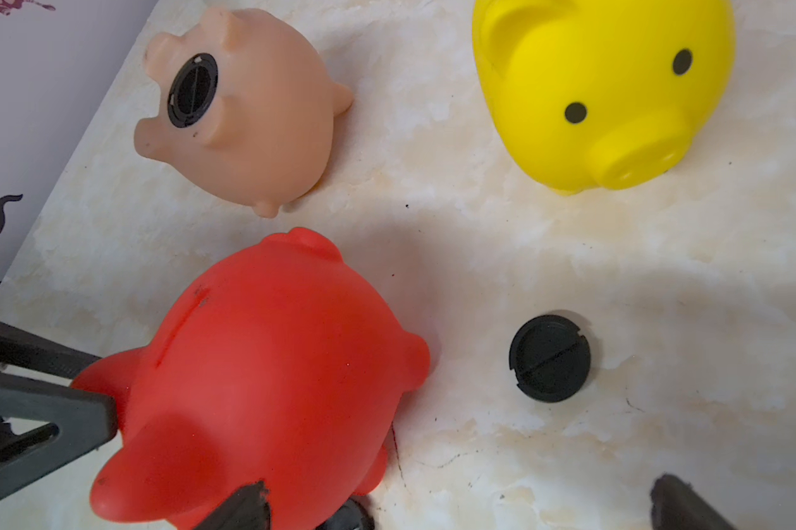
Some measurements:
If a bug swapped left and right in a detector, which object would it wrongly call the left one, the red piggy bank seen at (277, 366) or the yellow piggy bank seen at (602, 8)? Answer: the yellow piggy bank
With x growing to the right, is centre_x minus the red piggy bank seen at (277, 366)'s x less than zero? Answer: no
Suppose a person claims the peach piggy bank seen at (239, 127) is farther from the lens than the yellow piggy bank seen at (602, 8). Is that person wrong or right? Answer: right
If the robot turns its camera a little to the left, does the yellow piggy bank seen at (602, 8) move toward the middle of the view? Answer: no
For someone facing the lens head-on, which arm, left or right, would have to reach across their body to touch the peach piggy bank seen at (239, 127)? Answer: left
